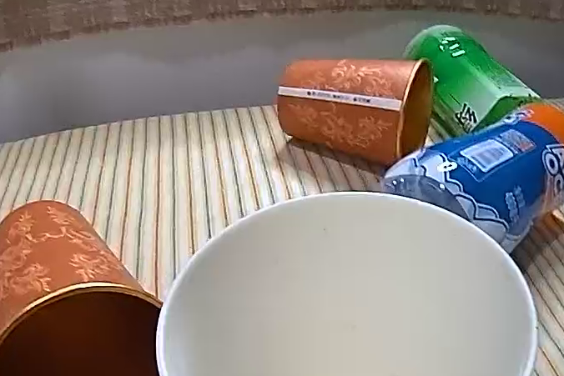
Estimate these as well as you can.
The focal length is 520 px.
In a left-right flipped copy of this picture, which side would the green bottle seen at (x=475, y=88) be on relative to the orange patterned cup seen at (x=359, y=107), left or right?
left
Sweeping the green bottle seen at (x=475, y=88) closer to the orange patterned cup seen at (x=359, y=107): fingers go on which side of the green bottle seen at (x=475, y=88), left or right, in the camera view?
right
